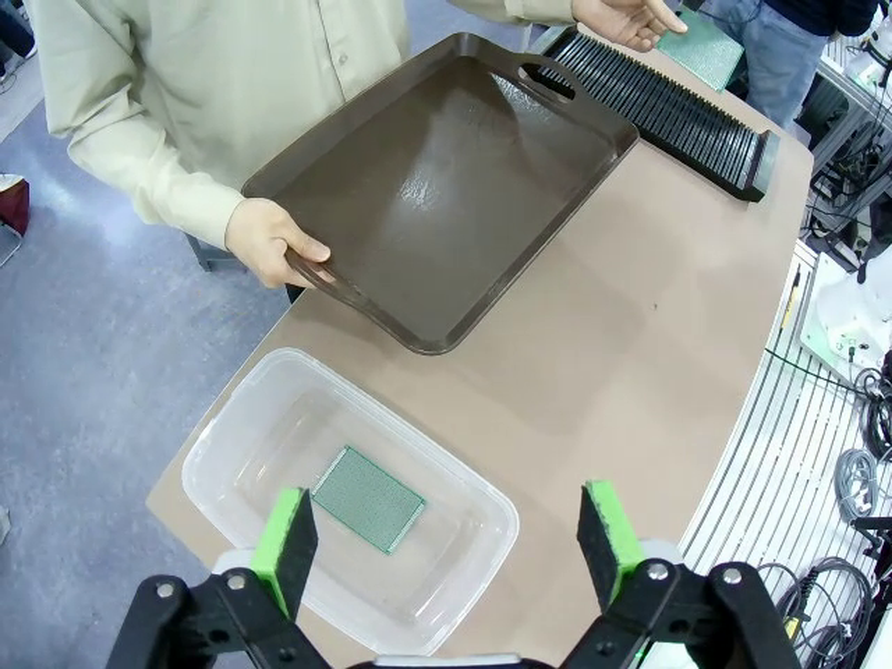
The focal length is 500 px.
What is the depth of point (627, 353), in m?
0.641
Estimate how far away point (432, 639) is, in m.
0.429
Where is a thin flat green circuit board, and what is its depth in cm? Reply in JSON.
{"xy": [370, 501], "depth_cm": 56.7}
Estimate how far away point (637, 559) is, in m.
0.100
